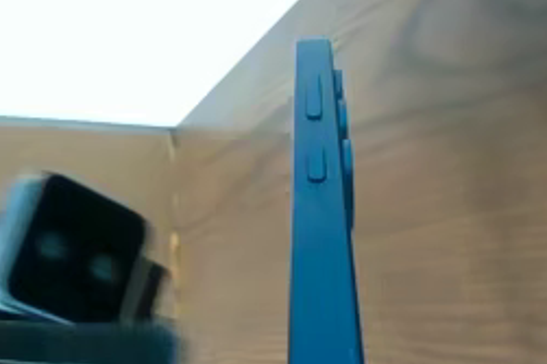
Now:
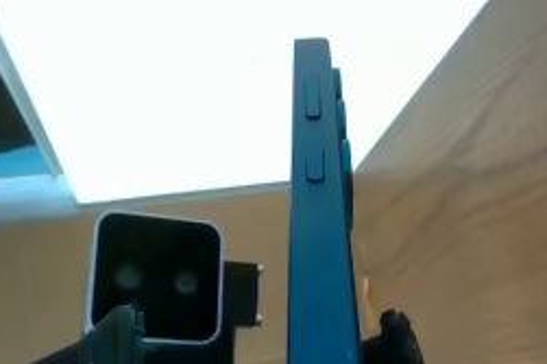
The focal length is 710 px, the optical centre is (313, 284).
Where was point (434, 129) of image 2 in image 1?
[261, 90]
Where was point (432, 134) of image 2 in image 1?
[259, 95]
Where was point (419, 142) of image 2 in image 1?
[245, 102]
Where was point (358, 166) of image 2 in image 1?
[184, 118]
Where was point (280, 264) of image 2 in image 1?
hidden
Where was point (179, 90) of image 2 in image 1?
out of view
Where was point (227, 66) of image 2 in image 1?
out of view
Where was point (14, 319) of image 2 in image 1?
out of view
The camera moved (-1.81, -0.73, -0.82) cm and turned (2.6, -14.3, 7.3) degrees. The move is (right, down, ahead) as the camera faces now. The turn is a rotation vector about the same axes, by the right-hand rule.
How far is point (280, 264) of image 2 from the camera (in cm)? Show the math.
Match in image 1: hidden, so can't triangulate
Estimated depth: about 90.6 cm
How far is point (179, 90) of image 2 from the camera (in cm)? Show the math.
Match in image 1: out of view, so can't triangulate
Estimated depth: about 61.0 cm
